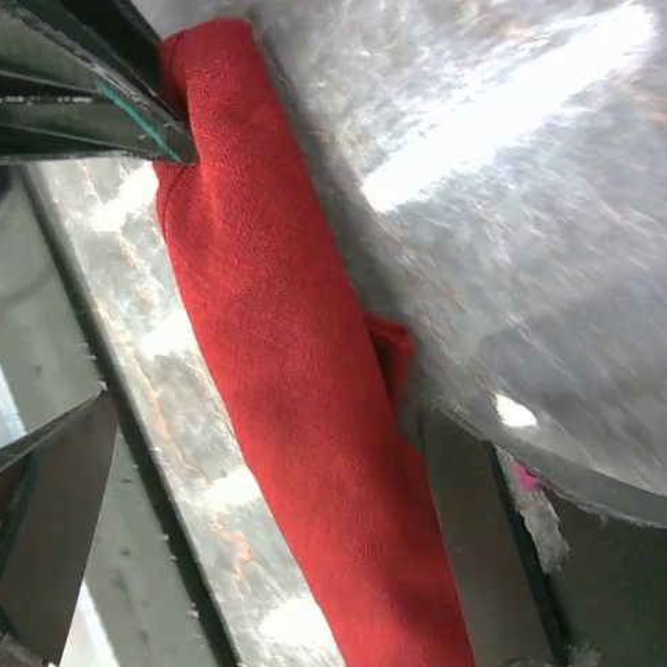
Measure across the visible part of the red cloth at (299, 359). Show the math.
True size ≈ 6.2 cm
Endpoints: (219, 392), (391, 322)
Size in pixels = √((391 − 219)² + (392 − 322)²) = 186 px
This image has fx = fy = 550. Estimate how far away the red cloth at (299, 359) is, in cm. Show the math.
Depth = focal length × true size ÷ size in pixels = 550 × 6.2 ÷ 186 = 18.3 cm
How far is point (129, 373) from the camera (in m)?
0.285
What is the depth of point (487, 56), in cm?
14.2
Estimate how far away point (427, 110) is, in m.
0.156
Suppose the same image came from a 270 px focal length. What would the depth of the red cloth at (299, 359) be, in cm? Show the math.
Depth = focal length × true size ÷ size in pixels = 270 × 6.2 ÷ 186 = 9.0 cm
